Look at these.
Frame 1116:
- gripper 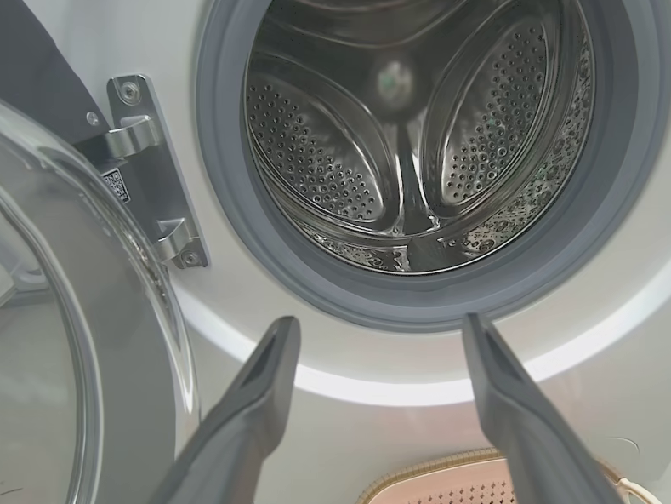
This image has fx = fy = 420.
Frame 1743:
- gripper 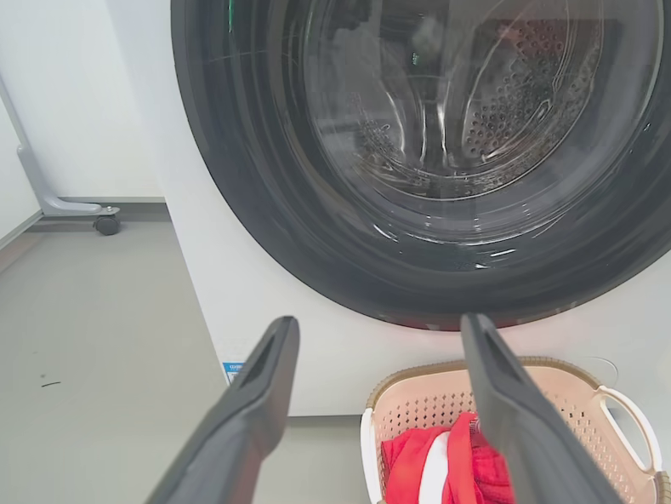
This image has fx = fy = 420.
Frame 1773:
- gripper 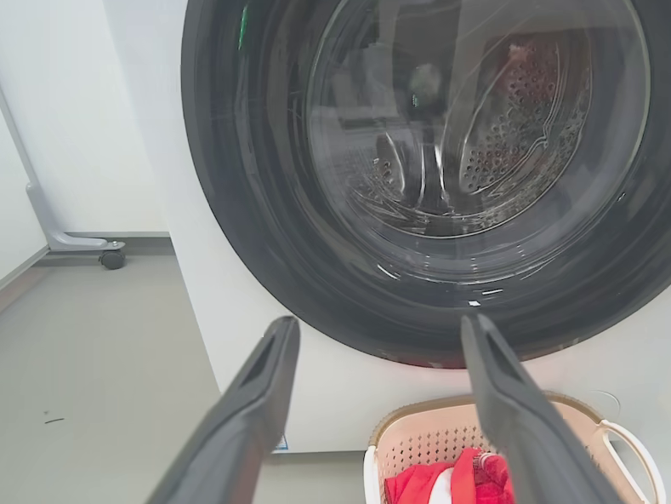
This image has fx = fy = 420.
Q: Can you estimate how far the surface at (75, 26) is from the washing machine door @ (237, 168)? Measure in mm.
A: 801
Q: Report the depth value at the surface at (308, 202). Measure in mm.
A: 391
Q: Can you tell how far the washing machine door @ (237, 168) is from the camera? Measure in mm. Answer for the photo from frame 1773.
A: 358
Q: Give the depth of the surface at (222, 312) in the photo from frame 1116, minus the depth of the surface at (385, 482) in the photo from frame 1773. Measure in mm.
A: -123
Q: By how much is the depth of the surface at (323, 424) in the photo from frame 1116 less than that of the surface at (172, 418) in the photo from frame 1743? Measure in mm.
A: 216
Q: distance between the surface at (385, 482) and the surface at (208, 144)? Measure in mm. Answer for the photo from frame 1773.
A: 404
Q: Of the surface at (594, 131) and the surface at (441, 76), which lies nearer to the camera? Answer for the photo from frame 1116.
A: surface at (594, 131)
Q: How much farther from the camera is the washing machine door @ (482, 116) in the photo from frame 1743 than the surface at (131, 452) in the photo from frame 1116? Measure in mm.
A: 144
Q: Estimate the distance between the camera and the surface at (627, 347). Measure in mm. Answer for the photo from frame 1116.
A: 338
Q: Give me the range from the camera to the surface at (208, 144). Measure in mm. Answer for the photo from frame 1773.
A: 347
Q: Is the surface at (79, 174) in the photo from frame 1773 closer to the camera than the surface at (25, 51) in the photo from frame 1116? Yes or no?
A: no
